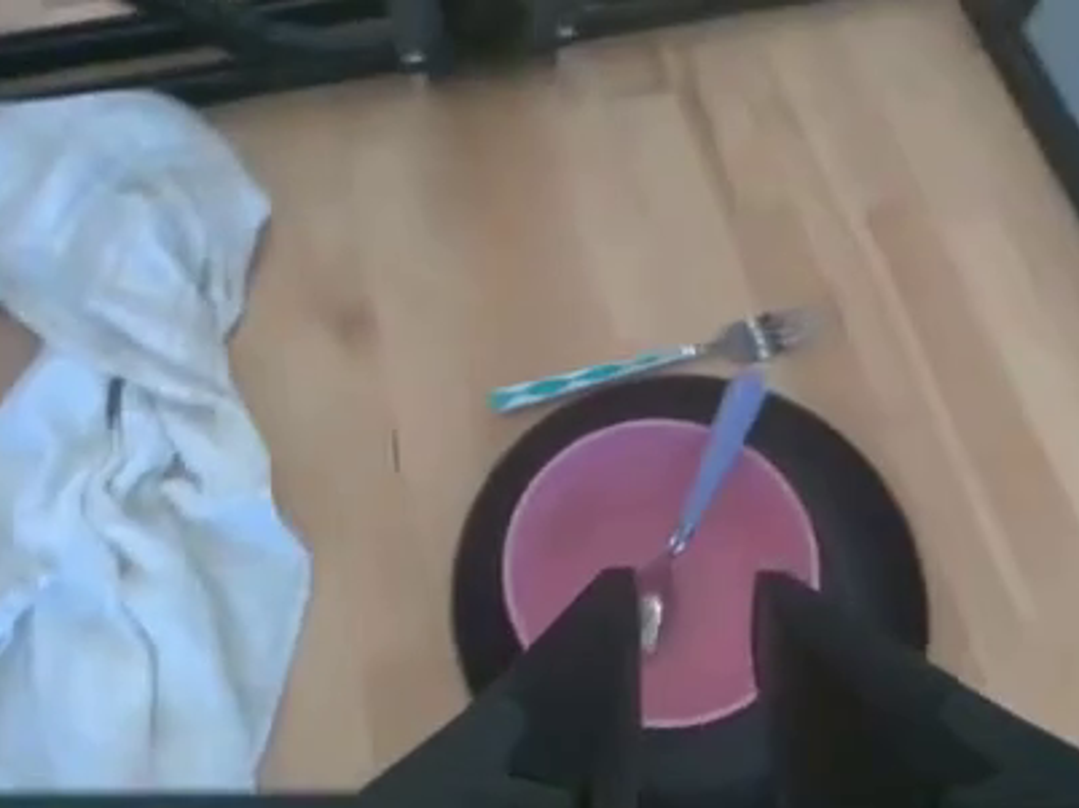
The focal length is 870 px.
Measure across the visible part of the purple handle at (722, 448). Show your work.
Physical size ≈ 10.9 cm
Edges: (682, 550), (756, 365)
Apparent size = √((756 - 682)² + (550 - 365)²) = 199 px
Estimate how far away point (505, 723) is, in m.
0.068
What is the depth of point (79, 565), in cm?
45.3
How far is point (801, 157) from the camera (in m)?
0.607
